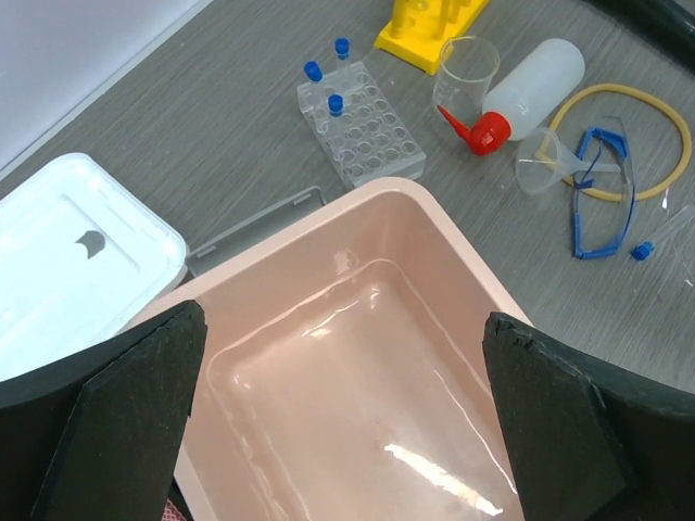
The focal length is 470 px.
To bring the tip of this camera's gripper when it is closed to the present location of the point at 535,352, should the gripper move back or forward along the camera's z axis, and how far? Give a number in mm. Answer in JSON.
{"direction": "back", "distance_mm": 42}

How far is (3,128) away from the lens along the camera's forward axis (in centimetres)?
48.4

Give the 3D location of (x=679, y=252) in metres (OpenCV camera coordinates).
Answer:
(0.320, -0.008, 0.445)

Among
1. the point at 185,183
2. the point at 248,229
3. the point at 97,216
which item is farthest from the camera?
the point at 185,183

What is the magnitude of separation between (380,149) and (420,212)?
0.163 meters

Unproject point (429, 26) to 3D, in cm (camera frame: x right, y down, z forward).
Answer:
(9.2, -26.2, 52.2)

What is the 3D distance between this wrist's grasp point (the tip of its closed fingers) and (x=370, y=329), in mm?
274

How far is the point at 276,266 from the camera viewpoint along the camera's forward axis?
312 mm

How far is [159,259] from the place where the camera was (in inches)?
15.65

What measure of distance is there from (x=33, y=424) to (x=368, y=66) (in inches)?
20.70

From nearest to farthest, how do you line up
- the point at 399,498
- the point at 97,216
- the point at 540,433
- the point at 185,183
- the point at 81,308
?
the point at 540,433, the point at 399,498, the point at 81,308, the point at 97,216, the point at 185,183

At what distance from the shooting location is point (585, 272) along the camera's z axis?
1.439 feet

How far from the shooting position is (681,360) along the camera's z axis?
40.9 centimetres

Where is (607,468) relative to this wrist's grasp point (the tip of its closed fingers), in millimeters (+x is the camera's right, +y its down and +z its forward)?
(45, 16, -72)

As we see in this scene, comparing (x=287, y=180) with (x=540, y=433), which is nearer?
(x=540, y=433)

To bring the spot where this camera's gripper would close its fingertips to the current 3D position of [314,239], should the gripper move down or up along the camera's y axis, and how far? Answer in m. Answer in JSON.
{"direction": "up", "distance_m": 0.032}

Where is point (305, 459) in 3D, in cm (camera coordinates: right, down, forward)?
(-3.4, 16.2, 38.2)

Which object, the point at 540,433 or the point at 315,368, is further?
the point at 315,368

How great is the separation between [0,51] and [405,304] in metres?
0.445

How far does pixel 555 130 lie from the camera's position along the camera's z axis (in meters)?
0.492

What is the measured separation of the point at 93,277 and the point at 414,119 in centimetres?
34.9

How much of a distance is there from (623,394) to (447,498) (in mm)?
337

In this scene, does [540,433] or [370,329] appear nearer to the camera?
[540,433]

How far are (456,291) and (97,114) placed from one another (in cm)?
43.4

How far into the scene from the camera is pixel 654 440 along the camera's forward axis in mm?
66

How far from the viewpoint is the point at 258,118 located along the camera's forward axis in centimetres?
50.6

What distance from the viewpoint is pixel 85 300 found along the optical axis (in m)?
0.401
